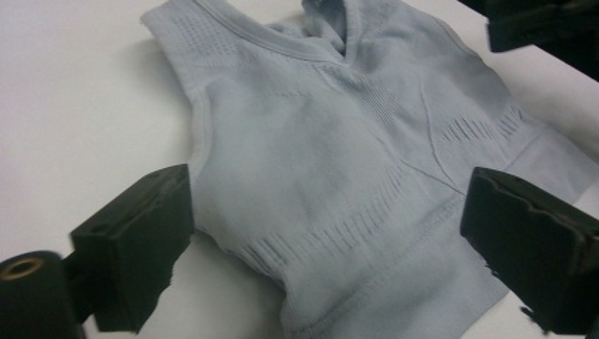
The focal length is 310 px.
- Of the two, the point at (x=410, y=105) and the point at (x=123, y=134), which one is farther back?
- the point at (x=410, y=105)
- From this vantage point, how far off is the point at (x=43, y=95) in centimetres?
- 20.1 centimetres
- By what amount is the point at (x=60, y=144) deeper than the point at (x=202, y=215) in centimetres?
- 2.6 centimetres
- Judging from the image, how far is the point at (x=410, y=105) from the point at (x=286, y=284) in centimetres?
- 16.7 centimetres
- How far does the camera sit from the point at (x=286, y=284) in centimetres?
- 14.0 centimetres
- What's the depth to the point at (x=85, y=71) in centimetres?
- 22.1 centimetres
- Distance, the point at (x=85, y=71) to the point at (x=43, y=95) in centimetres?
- 3.3 centimetres
